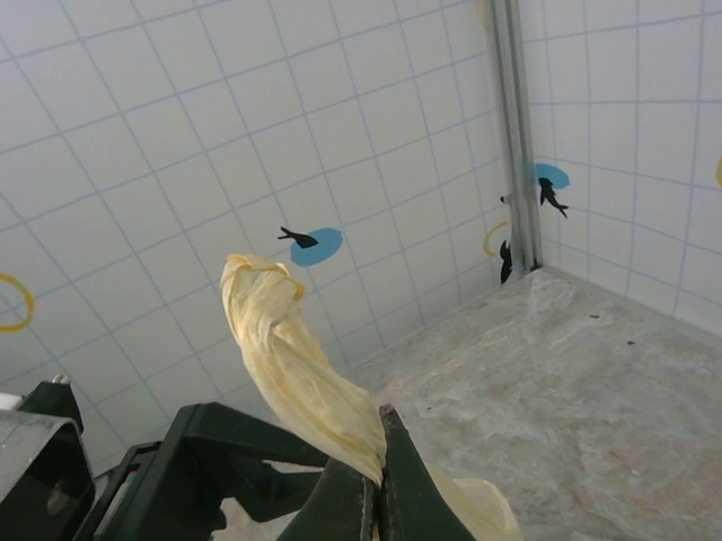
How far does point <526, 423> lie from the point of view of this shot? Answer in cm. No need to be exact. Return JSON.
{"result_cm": 52}
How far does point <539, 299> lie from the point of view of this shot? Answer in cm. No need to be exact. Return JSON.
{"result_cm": 72}
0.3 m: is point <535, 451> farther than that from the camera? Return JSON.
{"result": true}
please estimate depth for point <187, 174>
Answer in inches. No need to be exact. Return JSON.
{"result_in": 22}
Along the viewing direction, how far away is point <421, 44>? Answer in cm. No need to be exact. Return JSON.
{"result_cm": 62}
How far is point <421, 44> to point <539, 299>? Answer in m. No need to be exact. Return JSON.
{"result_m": 0.43}
